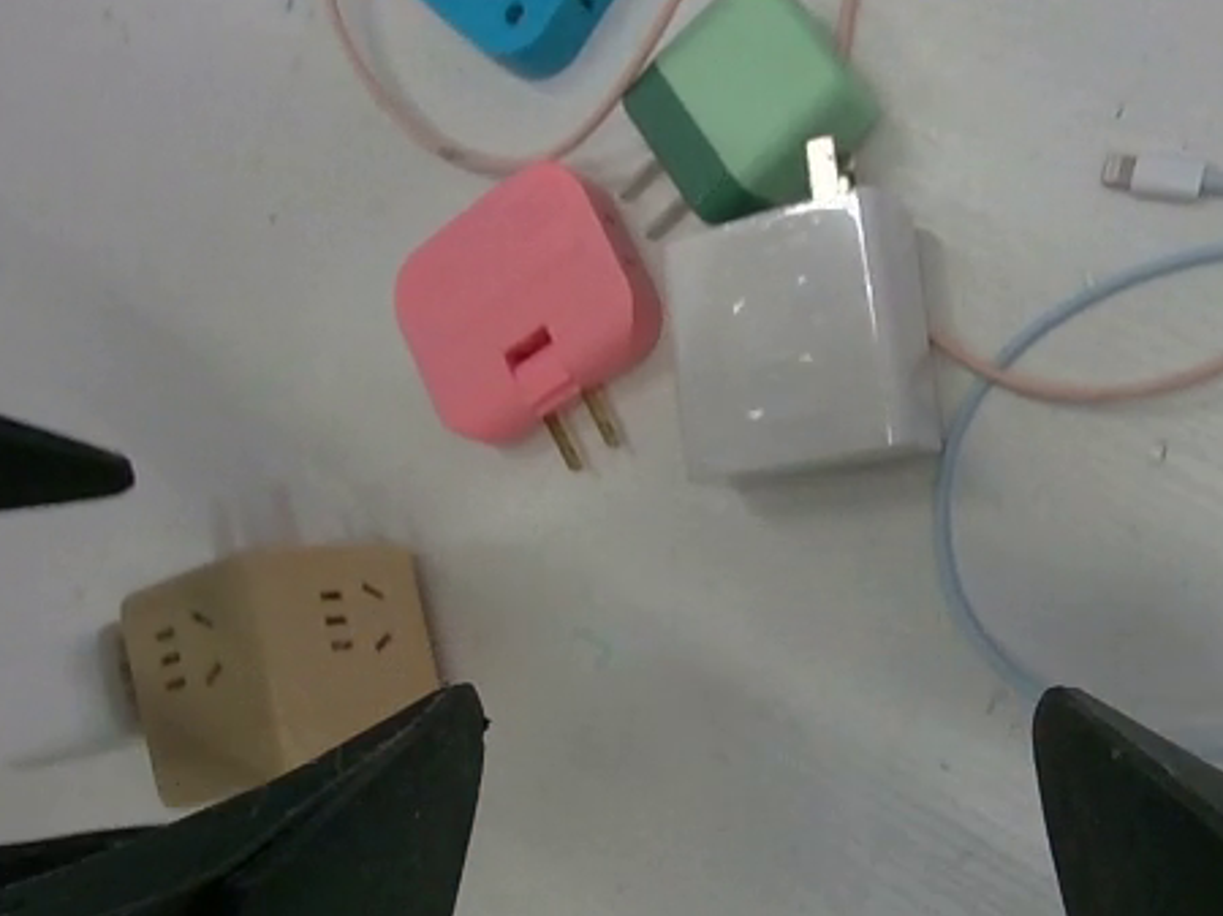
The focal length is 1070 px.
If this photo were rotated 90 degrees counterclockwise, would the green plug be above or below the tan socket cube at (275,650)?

Above

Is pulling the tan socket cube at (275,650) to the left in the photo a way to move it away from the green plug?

Yes

